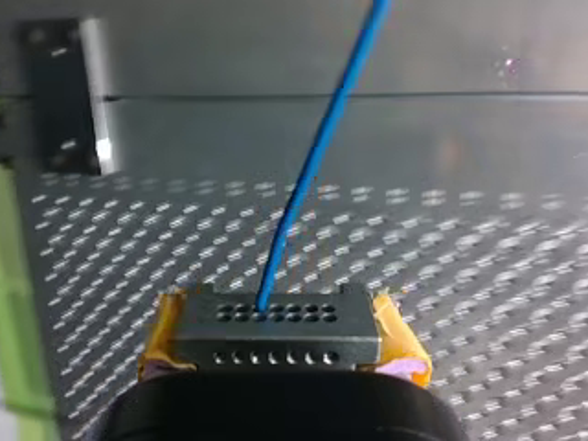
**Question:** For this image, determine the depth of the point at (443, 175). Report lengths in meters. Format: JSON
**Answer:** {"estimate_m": 0.310}

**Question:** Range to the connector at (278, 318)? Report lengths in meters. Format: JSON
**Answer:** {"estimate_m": 0.117}

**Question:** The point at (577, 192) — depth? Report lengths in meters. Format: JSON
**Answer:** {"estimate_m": 0.294}

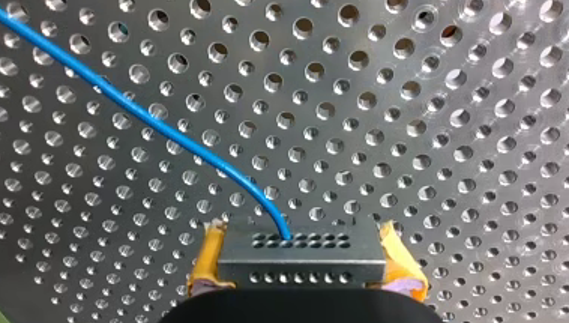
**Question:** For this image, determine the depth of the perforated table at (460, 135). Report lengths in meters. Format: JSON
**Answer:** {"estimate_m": 0.220}

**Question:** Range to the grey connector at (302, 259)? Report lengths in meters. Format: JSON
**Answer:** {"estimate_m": 0.105}

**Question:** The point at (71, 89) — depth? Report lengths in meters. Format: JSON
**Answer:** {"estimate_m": 0.223}

